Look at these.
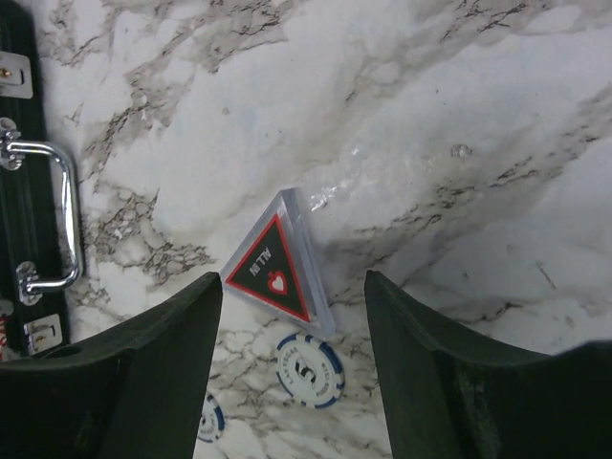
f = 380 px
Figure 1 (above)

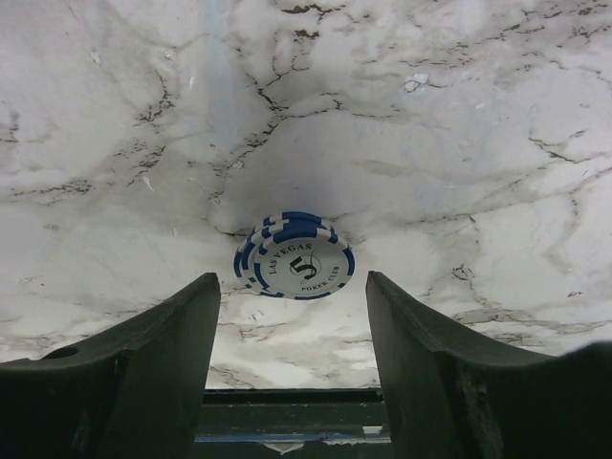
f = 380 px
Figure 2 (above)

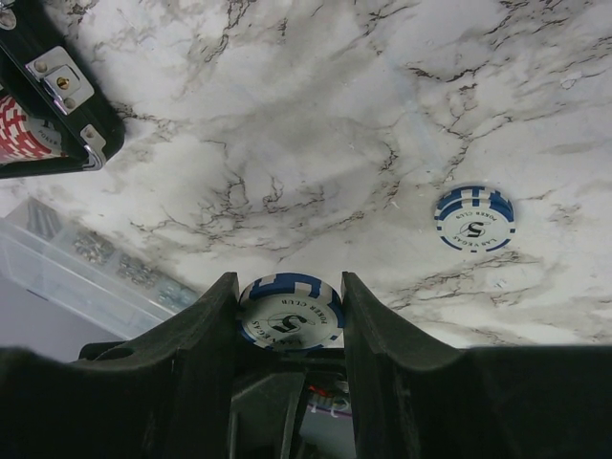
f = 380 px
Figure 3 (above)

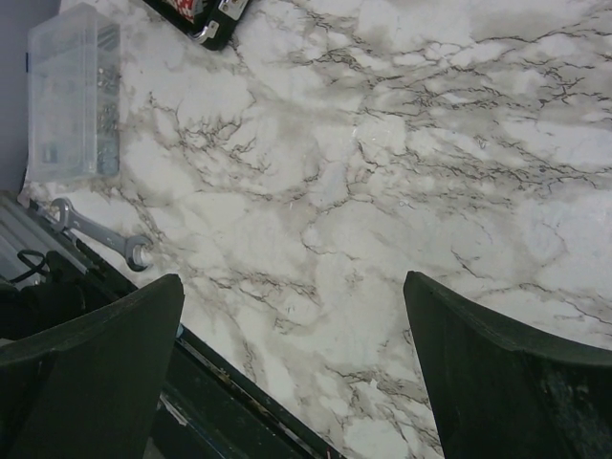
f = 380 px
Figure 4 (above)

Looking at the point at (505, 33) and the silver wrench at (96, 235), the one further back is the silver wrench at (96, 235).
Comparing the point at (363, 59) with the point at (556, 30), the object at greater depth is the point at (363, 59).
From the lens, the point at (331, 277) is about 13 inches away.
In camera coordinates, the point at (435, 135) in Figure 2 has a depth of 5 inches.
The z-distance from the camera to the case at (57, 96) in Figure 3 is 8 inches.
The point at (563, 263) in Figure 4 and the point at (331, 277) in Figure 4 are 7 inches apart.
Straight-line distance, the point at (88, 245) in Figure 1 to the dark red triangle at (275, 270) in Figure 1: 7 inches.
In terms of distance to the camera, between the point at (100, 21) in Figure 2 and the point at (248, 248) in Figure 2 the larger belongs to the point at (248, 248) in Figure 2.
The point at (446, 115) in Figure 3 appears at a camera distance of 7 inches.
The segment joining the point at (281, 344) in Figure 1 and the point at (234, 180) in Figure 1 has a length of 4 inches.
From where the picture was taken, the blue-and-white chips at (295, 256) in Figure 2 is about 6 inches away.
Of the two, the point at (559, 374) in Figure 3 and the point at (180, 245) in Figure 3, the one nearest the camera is the point at (559, 374) in Figure 3.
